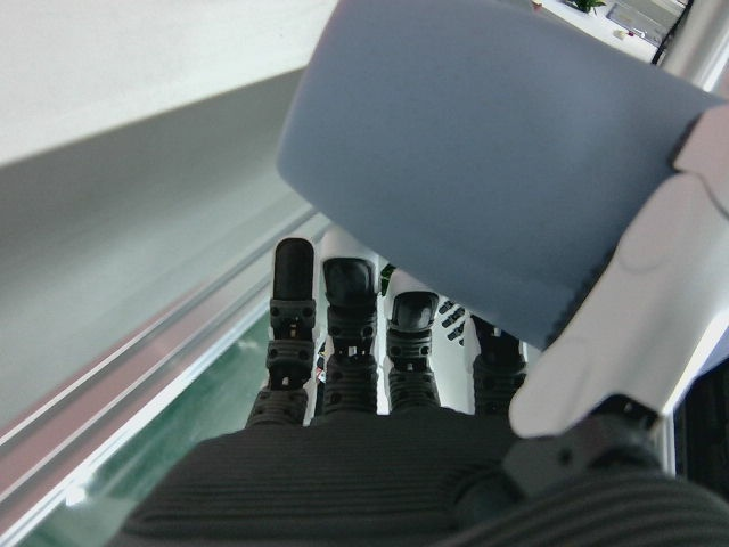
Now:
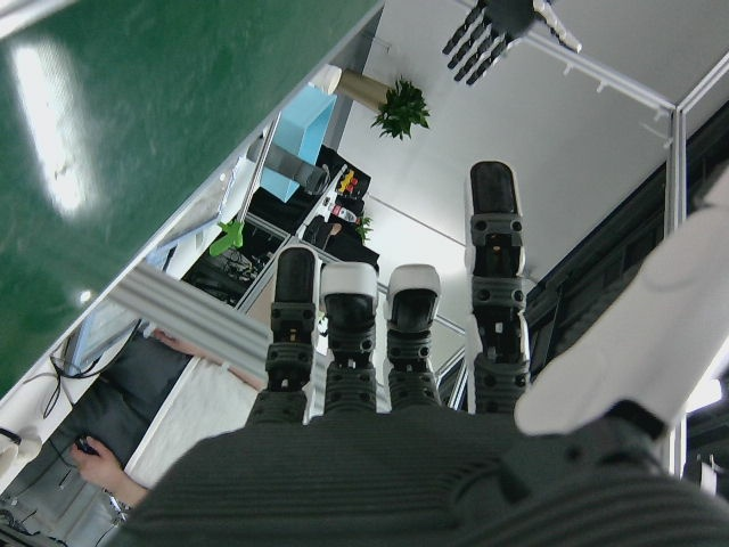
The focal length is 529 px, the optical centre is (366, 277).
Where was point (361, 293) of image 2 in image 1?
moved
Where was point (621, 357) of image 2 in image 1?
on the gripper
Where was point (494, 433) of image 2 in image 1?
on the gripper
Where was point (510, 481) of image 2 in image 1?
on the gripper
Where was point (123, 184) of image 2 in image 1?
out of view
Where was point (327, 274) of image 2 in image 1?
moved
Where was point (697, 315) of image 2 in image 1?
moved
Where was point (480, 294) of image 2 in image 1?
moved
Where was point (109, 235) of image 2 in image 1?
out of view
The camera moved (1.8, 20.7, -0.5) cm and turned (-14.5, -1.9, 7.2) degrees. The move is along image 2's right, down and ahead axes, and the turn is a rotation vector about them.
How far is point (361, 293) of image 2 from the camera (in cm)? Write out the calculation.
Match in image 1: it moved, so can't triangulate
Depth: about 19.2 cm
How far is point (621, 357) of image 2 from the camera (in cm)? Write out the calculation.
Match in image 1: it moves with the camera, so can't triangulate
Depth: about 7.8 cm
